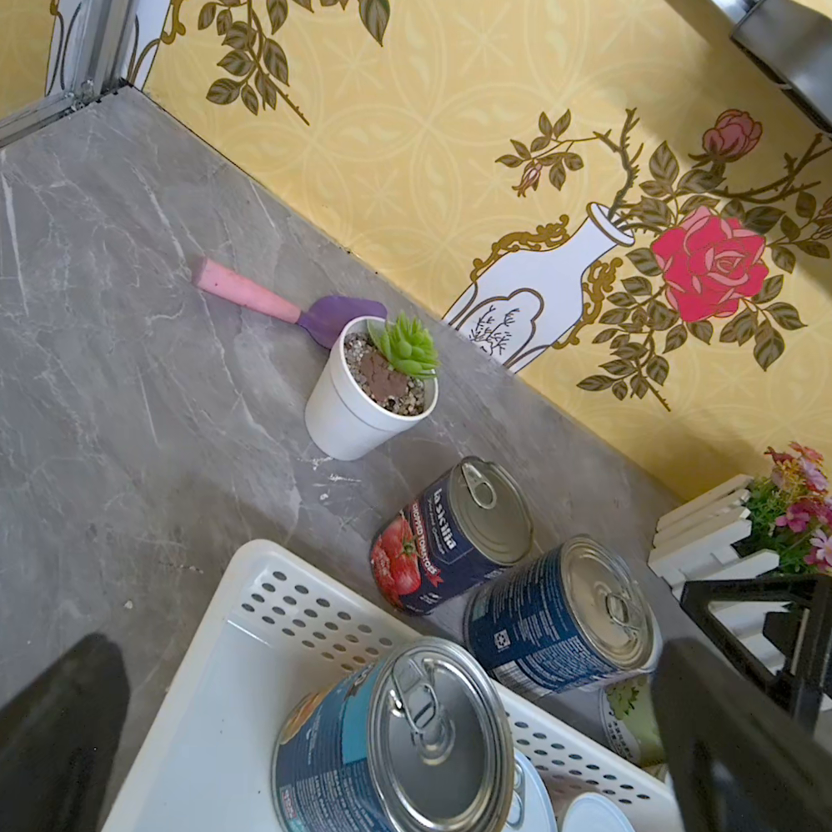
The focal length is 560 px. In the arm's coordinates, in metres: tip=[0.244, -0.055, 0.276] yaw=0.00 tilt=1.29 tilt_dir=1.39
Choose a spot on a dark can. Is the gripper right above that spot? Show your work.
Dark can: at (462, 531)
Going straight down, the gripper lands at: (118, 810)
Gap right in the image ≈ 0.166 m
Gap up in the image ≈ 0.143 m
Image right, in the arm's axes = (cos(yaw), sin(yaw)) = (cos(0.00), sin(0.00)) = (1.000, 0.000)
Image up, in the arm's axes = (-sin(yaw), cos(yaw)) = (0.000, 1.000)
Move = gap right * image right + gap up * image up = 0.166 * (1.000, 0.000) + 0.143 * (0.000, 1.000) = (0.166, 0.143) m
Target = tip + move = (0.244, -0.055) + (0.166, 0.143) = (0.410, 0.088) m
Distance to move = sqrt(0.166^2 + 0.143^2) = 0.219 m
Lined up (within 0.02 m)? 0.219 >= 0.02, so no
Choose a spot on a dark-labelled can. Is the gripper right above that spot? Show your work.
Dark-labelled can: at (395, 750)
Going straight down, the gripper lands at: (118, 810)
Gap right in the image ≈ 0.110 m
Gap up in the image ≈ 0.025 m
Image right, in the arm's axes = (cos(yaw), sin(yaw)) = (cos(0.00), sin(0.00)) = (1.000, 0.000)
Image up, in the arm's axes = (-sin(yaw), cos(yaw)) = (0.000, 1.000)
Move = gap right * image right + gap up * image up = 0.110 * (1.000, 0.000) + 0.025 * (0.000, 1.000) = (0.110, 0.025) m
Target = tip + move = (0.244, -0.055) + (0.110, 0.025) = (0.354, -0.030) m
Distance to move = sqrt(0.110^2 + 0.025^2) = 0.113 m
Lined up (within 0.02 m)? 0.113 >= 0.02, so no
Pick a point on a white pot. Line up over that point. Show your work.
White pot: at (351, 423)
Going straight down, the gripper lands at: (118, 810)
Gap right in the image ≈ 0.108 m
Gap up in the image ≈ 0.232 m
Image right, in the arm's axes = (cos(yaw), sin(yaw)) = (cos(0.00), sin(0.00)) = (1.000, 0.000)
Image up, in the arm's axes = (-sin(yaw), cos(yaw)) = (0.000, 1.000)
Move = gap right * image right + gap up * image up = 0.108 * (1.000, 0.000) + 0.232 * (0.000, 1.000) = (0.108, 0.232) m
Target = tip + move = (0.244, -0.055) + (0.108, 0.232) = (0.352, 0.177) m
Distance to move = sqrt(0.108^2 + 0.232^2) = 0.256 m
Lined up before moving (within 0.02 m)? 0.256 >= 0.02, so no
